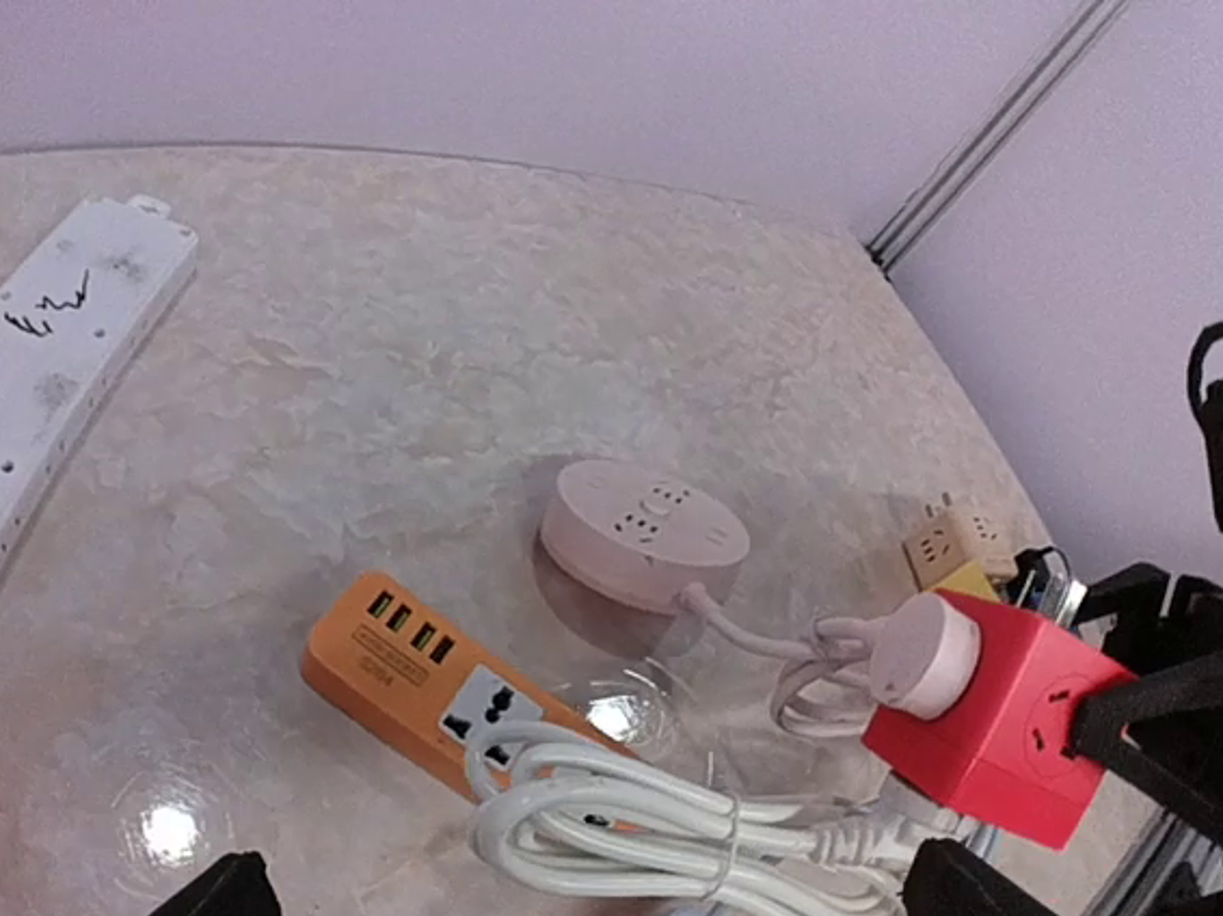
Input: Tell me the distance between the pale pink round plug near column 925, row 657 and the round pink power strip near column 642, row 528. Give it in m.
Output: roughly 0.194 metres
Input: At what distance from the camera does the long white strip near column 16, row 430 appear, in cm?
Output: Looks like 26.5 centimetres.
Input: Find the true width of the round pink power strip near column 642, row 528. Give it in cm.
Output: Something like 10.2 centimetres.
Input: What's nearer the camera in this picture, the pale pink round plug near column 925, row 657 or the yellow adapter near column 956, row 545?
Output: The pale pink round plug is in front.
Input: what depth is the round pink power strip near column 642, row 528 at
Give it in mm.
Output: I'd estimate 376 millimetres.
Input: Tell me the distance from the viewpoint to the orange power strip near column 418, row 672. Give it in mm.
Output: Looks like 296 millimetres.
